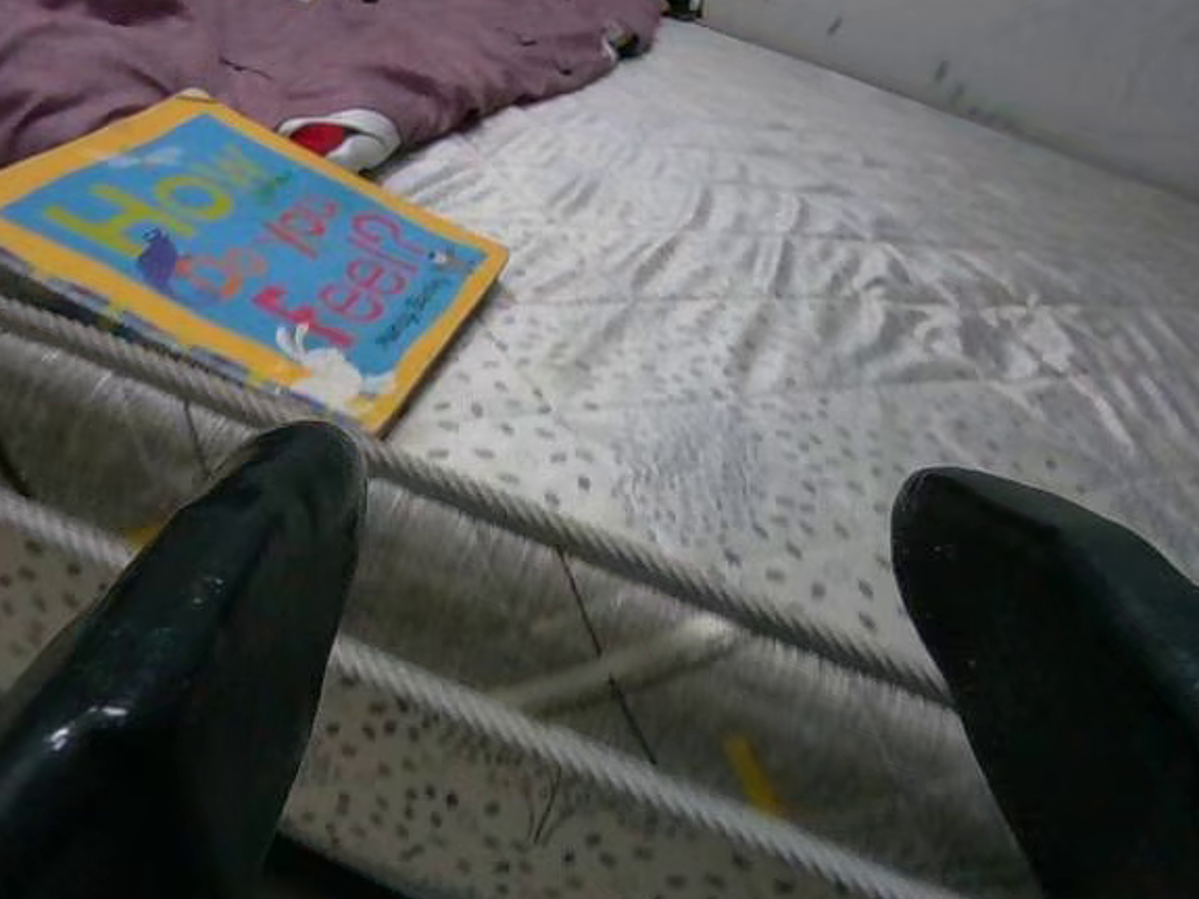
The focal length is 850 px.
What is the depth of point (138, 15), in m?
0.47
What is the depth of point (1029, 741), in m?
0.07
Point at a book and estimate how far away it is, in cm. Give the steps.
Position in the image: (203, 240)
Opposite edges: (43, 155), (448, 342)
Span in pixels = √((448 - 43)² + (342 - 155)²) = 446 px
Real span ≈ 18.6 cm
Distance from the camera = focal length × real span / span in pixels = 850 × 18.6 / 446 = 35.4 cm
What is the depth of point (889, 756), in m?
0.28
